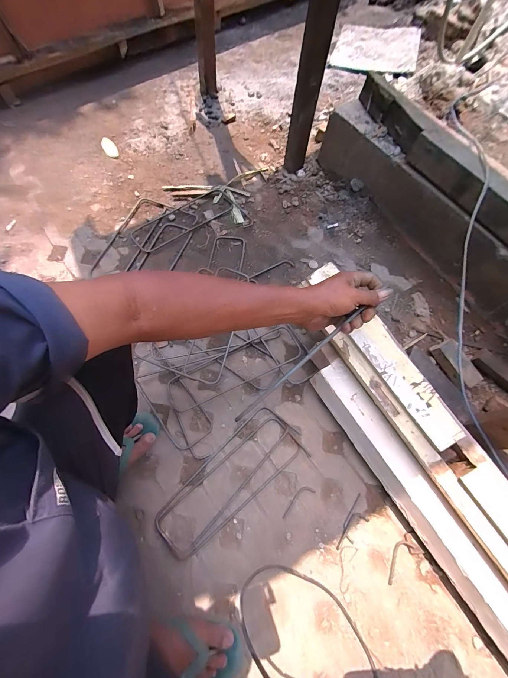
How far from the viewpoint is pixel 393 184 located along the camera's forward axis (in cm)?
86.9

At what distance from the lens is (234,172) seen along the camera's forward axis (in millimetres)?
1022

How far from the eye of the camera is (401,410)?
0.610 m

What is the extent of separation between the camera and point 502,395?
76.5cm

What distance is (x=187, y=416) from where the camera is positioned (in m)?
0.699

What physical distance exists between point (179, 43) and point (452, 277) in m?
1.545

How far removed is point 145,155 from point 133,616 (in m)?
1.261

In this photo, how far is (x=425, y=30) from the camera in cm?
127.2

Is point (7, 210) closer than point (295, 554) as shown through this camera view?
No

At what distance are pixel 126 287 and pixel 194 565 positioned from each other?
1.919 ft

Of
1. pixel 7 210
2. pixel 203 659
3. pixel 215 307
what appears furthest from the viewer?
pixel 7 210

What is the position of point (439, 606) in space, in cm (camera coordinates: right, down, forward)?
(37.4, 53.9, 57.6)

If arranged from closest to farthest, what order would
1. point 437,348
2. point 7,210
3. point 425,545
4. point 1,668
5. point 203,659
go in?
point 1,668, point 203,659, point 425,545, point 437,348, point 7,210

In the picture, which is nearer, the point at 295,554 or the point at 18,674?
the point at 18,674

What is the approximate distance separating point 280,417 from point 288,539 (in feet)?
0.827

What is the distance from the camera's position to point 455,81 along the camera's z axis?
90.5cm

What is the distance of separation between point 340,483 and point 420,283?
25.24 inches

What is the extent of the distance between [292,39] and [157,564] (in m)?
1.973

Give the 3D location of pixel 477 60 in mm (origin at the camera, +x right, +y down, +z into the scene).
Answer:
(857, -1065, 1095)

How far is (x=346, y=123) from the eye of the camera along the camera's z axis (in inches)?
33.88

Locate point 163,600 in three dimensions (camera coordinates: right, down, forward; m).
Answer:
(-0.177, 0.515, 0.562)

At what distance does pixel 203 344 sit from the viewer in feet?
2.567

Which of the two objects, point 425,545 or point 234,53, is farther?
point 234,53
